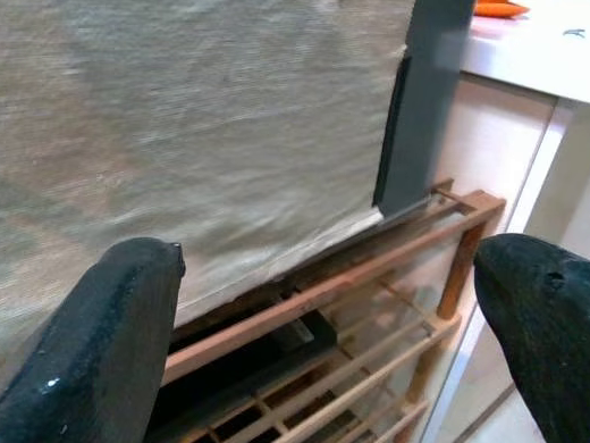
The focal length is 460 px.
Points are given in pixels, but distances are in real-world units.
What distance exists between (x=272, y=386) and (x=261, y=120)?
0.330m

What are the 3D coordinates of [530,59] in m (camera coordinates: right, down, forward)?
(0.238, -0.164, 0.457)

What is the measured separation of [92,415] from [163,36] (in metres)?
0.193

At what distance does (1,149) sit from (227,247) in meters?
0.140

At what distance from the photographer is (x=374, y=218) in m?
0.394

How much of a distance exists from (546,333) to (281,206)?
24.5cm

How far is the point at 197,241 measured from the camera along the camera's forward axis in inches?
10.96

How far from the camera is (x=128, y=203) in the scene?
238 millimetres

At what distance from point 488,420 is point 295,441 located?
27.68 inches

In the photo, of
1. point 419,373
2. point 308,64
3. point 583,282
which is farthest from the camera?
point 419,373

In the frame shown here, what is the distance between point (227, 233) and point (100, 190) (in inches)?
3.46

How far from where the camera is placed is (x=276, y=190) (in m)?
0.304

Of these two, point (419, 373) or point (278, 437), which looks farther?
point (419, 373)

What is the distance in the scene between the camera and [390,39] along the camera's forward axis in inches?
12.33

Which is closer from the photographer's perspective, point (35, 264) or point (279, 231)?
point (35, 264)

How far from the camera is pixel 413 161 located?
16.39 inches

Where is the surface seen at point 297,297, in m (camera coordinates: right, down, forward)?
(0.002, 0.059, 0.360)

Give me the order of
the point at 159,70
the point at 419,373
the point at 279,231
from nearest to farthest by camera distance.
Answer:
the point at 159,70
the point at 279,231
the point at 419,373

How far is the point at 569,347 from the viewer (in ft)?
0.231

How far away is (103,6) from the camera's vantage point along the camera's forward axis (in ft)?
0.627

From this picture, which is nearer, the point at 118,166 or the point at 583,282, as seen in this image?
the point at 583,282

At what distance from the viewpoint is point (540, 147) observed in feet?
1.595

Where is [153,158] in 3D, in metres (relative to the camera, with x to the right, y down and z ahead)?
(-0.073, -0.033, 0.236)
